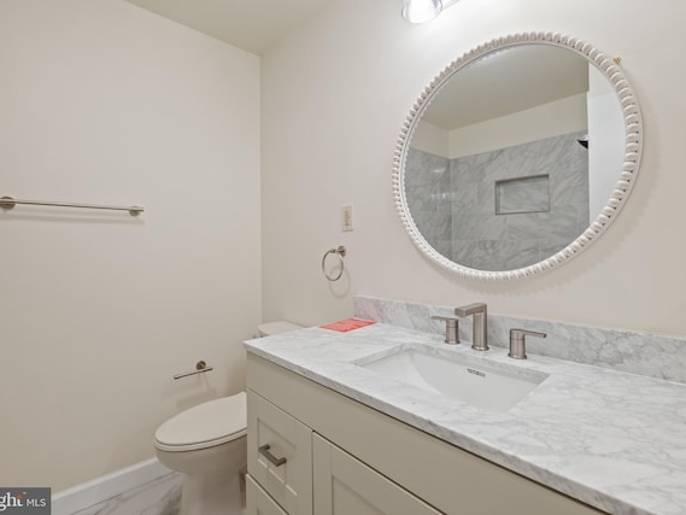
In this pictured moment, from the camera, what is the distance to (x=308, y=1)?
5.21 feet

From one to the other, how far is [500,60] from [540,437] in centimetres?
102

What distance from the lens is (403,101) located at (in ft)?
4.06

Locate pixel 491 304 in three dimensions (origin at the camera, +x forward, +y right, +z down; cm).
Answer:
(101, 46, 15)

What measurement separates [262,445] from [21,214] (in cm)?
137

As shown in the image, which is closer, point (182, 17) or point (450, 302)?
point (450, 302)

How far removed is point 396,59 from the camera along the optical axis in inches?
49.7

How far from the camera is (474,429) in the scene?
528 mm

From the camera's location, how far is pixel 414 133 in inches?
48.0

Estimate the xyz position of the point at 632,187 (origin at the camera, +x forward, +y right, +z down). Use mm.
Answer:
(771, 698, -169)

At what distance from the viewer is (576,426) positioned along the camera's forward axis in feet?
1.77

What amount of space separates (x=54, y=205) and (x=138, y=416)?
105 cm

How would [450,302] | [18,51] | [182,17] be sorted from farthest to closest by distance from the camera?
1. [182,17]
2. [18,51]
3. [450,302]

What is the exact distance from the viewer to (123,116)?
162cm

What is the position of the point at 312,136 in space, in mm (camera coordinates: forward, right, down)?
(1672, -149, -610)

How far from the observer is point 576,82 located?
2.82 ft

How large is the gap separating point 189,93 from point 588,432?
213 cm

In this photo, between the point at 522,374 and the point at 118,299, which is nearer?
the point at 522,374

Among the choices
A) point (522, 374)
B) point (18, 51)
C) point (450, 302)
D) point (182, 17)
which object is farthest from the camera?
point (182, 17)

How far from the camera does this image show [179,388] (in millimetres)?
1790

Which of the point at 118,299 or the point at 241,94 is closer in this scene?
the point at 118,299

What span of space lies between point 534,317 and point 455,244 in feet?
1.08

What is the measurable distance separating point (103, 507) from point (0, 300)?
100cm
